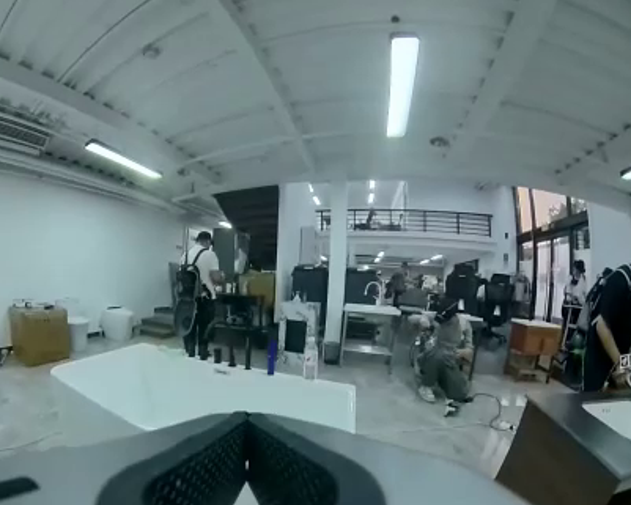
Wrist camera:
In camera coordinates, point [225, 96] has a depth of 209cm.
In camera coordinates, point [41, 205] has a depth of 195cm.
In camera coordinates, point [428, 351] has a depth of 226cm.
In camera coordinates, point [114, 225] has a depth of 317cm.
In camera coordinates, point [268, 217] has a depth of 451cm.
